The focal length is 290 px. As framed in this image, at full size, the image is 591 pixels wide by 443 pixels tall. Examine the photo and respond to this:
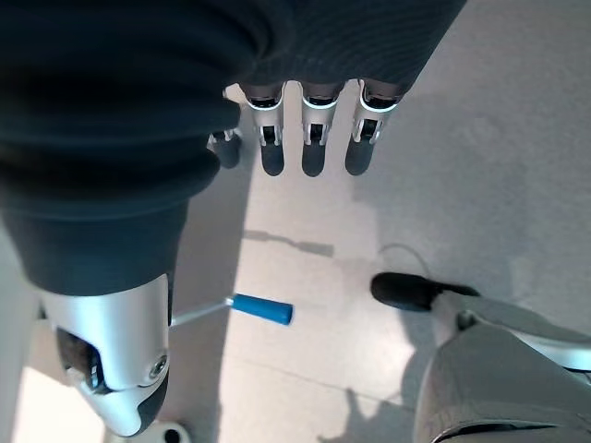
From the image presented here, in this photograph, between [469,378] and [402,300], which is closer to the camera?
[469,378]

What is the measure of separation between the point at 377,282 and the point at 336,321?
11.8 centimetres

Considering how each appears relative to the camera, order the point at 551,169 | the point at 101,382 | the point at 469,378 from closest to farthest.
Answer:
the point at 101,382 < the point at 469,378 < the point at 551,169

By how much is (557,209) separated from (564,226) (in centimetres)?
3.2

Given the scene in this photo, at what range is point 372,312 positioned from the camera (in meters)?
0.60

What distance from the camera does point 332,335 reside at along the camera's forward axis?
61.6 centimetres

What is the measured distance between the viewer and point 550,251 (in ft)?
1.66

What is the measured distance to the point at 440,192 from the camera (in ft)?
1.86

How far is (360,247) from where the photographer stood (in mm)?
605

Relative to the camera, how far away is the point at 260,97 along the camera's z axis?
13.6cm

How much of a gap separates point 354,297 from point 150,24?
2.005ft

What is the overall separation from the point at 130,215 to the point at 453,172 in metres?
0.63

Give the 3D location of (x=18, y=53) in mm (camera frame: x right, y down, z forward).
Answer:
(-34, -24, 37)

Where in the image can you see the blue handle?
(263, 307)

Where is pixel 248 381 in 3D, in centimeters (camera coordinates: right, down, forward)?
(-7.5, 32.7, 65.6)

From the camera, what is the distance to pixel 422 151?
0.57m

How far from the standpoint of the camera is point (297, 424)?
2.057ft
